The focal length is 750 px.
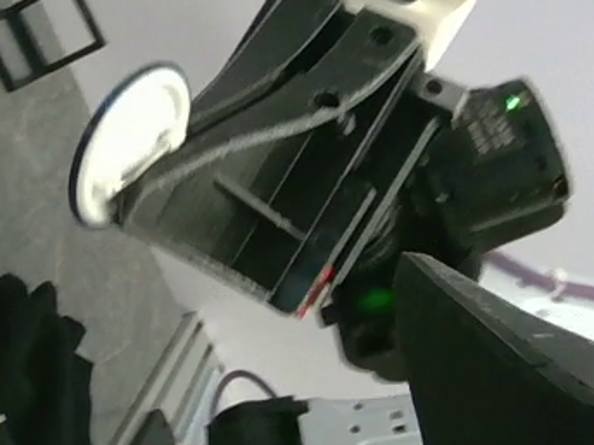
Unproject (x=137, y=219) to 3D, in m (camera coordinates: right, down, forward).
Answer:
(-0.039, -0.001, 0.180)

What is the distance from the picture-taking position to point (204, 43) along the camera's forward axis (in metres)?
0.774

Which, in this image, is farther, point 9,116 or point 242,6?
point 242,6

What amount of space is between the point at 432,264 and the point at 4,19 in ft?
1.963

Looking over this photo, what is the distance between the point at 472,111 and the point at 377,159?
0.077m

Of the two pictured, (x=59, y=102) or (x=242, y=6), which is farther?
(x=242, y=6)

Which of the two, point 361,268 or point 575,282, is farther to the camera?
point 575,282

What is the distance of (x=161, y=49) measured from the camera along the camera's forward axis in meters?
0.777

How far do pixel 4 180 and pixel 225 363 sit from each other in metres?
0.410

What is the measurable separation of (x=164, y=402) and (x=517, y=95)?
48.9 cm

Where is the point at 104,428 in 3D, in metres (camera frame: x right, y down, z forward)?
(-0.152, 0.162, 0.579)

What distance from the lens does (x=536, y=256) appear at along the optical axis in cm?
81.8

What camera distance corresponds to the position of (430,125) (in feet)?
0.852

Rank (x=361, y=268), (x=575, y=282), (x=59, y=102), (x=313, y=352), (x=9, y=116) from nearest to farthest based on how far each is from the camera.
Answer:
(x=361, y=268), (x=575, y=282), (x=9, y=116), (x=59, y=102), (x=313, y=352)

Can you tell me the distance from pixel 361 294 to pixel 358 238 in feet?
0.345

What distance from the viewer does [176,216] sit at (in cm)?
19.8

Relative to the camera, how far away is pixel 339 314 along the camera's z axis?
1.188ft

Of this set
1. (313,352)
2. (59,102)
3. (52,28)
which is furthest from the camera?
(313,352)

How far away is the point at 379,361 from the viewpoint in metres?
0.367

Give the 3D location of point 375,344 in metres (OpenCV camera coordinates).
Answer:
(0.035, 0.056, 0.362)

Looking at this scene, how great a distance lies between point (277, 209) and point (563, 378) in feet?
0.514

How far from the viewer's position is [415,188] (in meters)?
0.326

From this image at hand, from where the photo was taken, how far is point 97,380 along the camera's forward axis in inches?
23.34
